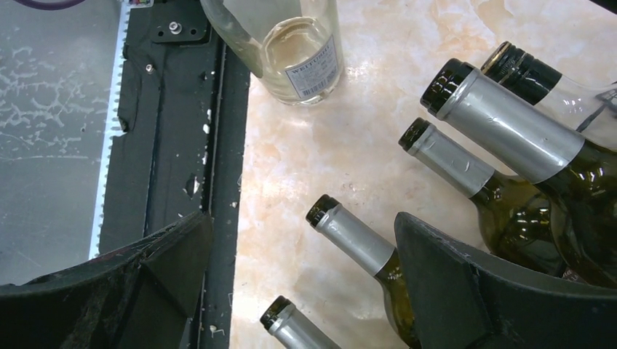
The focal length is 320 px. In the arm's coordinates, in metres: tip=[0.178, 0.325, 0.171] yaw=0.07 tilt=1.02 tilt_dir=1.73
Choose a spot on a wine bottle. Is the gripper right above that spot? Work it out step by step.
Wine bottle: at (332, 221)
Going straight down, the gripper lands at: (320, 220)
Offset right in the image ≈ 0.009 m
Offset up in the image ≈ -0.001 m
Image right, in the arm's axes = (cos(yaw), sin(yaw)) = (cos(0.07), sin(0.07)) = (0.998, 0.070)
Image up, in the arm's axes = (-sin(yaw), cos(yaw)) = (-0.070, 0.998)
Move = offset right × image right + offset up × image up = 0.009 × (0.998, 0.070) + (-0.001) × (-0.070, 0.998) = (0.009, 0.000) m
Target = tip + move = (0.178, 0.325) + (0.009, 0.000) = (0.187, 0.325) m
Length of the move = √(0.009² + 0.000²) = 0.009 m
Lined up (within 0.02 m)? 0.009 < 0.02, so yes
